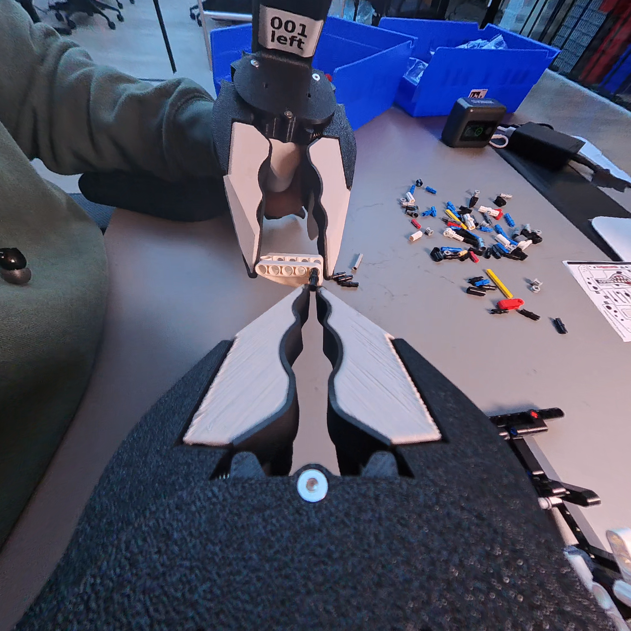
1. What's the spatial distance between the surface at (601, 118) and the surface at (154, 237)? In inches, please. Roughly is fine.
Approximately 171 inches.
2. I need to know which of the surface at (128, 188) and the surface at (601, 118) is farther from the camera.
The surface at (601, 118).
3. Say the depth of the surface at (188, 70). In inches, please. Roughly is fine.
Approximately 95 inches.
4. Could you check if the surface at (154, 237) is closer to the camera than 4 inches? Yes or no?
No.
